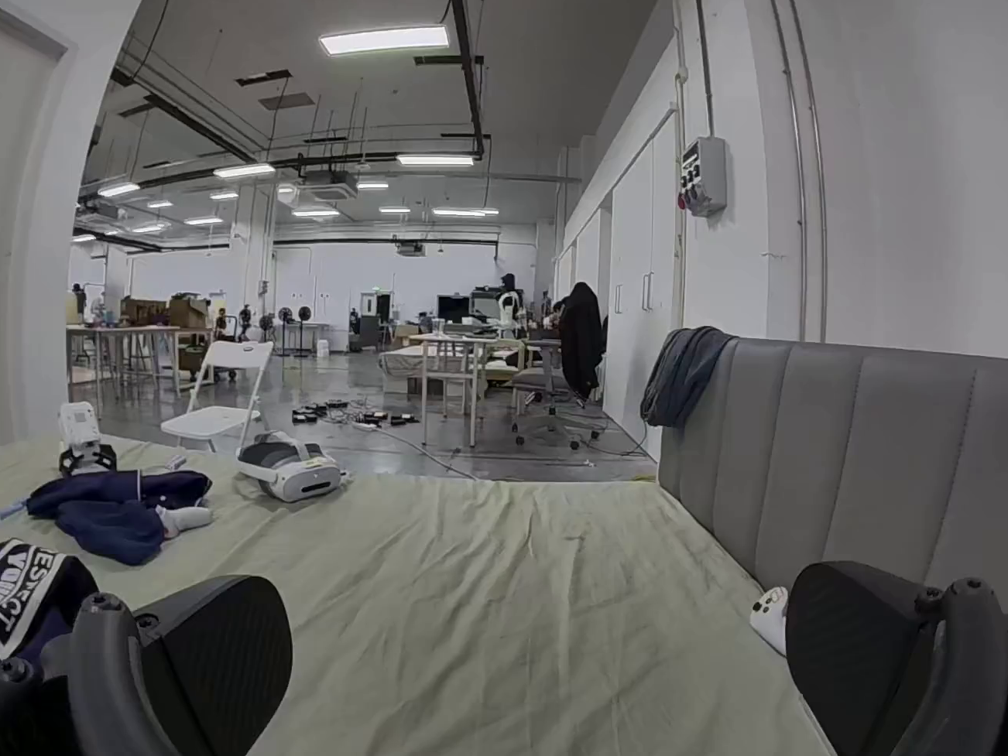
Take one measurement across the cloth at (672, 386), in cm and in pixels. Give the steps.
True size ≈ 23.9 cm
Edges: (651, 425), (706, 326)
Size in pixels = √((706 - 651)² + (425 - 326)²) = 113 px
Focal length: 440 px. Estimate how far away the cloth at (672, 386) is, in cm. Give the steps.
Distance = focal length · true size / size in pixels = 440 · 23.9 / 113 = 93.1 cm
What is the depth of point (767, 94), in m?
1.582
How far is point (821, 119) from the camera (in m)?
1.584
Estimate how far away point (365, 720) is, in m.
0.309
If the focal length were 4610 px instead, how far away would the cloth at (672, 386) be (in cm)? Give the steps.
Distance = focal length · true size / size in pixels = 4610 · 23.9 / 113 = 975.0 cm
